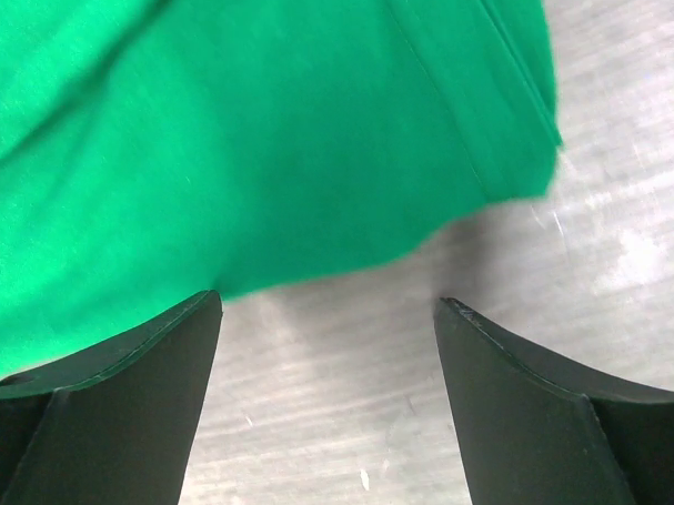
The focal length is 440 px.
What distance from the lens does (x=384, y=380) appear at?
0.164m

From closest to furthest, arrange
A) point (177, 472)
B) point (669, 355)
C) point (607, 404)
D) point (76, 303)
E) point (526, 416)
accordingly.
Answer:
point (607, 404) < point (526, 416) < point (177, 472) < point (669, 355) < point (76, 303)

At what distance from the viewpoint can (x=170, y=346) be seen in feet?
0.349

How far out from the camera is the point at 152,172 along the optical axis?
160mm

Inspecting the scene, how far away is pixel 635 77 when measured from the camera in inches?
4.80

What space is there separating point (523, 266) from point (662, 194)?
0.044 m

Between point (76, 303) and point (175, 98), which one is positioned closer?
point (175, 98)

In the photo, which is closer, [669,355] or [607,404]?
[607,404]

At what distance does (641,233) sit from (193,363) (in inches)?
5.49

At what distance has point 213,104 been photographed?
5.86 inches

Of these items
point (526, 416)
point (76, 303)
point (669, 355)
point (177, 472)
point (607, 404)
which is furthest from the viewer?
point (76, 303)

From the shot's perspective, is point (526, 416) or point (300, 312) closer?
point (526, 416)

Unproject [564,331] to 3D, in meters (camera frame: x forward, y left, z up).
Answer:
(0.145, -0.076, -0.026)

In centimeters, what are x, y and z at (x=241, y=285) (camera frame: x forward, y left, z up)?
(16.6, 3.6, -1.3)

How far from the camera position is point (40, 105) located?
6.20 inches

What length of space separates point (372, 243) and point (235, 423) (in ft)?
0.331

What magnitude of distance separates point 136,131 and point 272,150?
52 millimetres

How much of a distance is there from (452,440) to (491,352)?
82 millimetres

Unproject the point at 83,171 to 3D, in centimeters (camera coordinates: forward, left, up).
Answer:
(16.4, 9.7, 3.1)

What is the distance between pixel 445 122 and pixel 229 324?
4.32 inches

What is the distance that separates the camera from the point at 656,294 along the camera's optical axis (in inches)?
5.34

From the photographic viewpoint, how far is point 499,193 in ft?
0.449

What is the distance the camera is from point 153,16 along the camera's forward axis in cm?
14.4
